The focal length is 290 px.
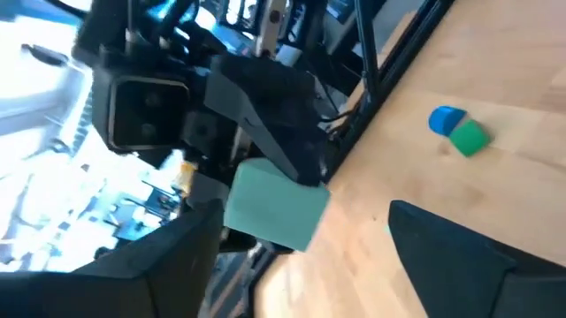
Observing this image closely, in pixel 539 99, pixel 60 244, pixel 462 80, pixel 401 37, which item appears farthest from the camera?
pixel 60 244

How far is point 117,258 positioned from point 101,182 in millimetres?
4463

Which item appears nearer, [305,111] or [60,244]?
[305,111]

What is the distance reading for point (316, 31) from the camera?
174 millimetres

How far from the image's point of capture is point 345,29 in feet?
2.716

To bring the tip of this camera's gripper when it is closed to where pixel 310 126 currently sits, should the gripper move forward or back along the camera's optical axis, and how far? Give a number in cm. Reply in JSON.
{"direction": "forward", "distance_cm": 3.3}

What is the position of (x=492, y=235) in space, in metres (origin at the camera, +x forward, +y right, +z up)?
(0.256, 0.187, -0.066)

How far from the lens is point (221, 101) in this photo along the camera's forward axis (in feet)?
0.478

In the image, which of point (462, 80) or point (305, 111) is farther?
point (462, 80)

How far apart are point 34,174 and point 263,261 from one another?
4250mm

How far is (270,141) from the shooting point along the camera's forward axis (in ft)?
0.402

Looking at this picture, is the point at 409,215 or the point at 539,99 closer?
the point at 409,215

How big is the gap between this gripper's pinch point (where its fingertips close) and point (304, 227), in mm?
8

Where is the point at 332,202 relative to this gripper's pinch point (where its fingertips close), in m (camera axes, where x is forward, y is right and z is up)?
(0.433, 0.078, -0.058)

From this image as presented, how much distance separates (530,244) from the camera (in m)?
0.228

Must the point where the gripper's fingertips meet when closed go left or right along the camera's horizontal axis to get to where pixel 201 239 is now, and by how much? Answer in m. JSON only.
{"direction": "left", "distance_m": 0.034}

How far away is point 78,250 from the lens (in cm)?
360.6

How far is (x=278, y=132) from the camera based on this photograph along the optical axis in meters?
0.127

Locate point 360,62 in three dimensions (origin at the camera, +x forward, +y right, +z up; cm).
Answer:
(87.6, 23.0, 30.5)

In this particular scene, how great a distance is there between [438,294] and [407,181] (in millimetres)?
332

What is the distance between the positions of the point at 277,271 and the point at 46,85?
4040 mm

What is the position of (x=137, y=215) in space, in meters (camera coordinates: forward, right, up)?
(3.876, -2.007, -0.736)

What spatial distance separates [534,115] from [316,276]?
1.176ft

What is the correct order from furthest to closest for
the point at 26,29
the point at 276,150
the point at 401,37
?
the point at 26,29
the point at 401,37
the point at 276,150

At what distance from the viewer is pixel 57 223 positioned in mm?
3596

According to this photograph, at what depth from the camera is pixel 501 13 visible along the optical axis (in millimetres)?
385

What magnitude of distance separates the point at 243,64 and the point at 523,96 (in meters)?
0.310
